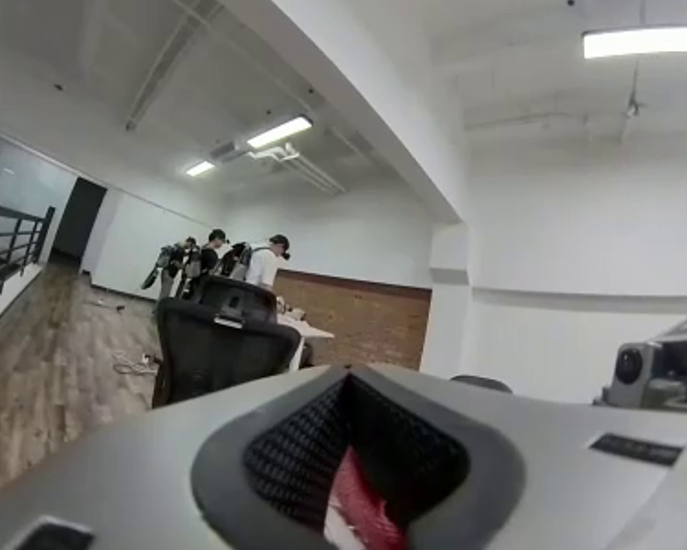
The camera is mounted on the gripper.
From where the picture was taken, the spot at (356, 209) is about 383 cm away.
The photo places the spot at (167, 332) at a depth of 87 cm.
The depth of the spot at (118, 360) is 210 cm.
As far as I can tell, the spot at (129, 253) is 444 cm from the camera.
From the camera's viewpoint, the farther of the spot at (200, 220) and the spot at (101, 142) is the spot at (200, 220).
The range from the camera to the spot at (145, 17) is 175 cm.
